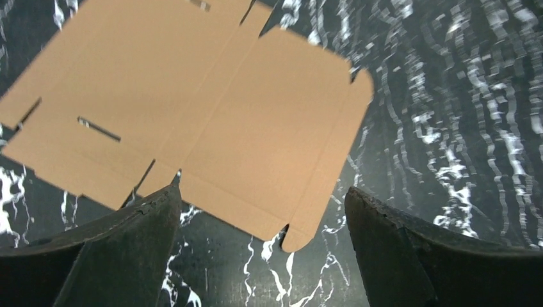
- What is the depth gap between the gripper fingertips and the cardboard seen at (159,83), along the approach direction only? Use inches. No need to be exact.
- 7 in ahead.
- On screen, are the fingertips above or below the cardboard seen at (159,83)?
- In the photo, the fingertips are below the cardboard seen at (159,83).
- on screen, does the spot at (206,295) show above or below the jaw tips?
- In the picture, the spot at (206,295) is below the jaw tips.
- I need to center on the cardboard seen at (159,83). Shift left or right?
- The cardboard seen at (159,83)? left.
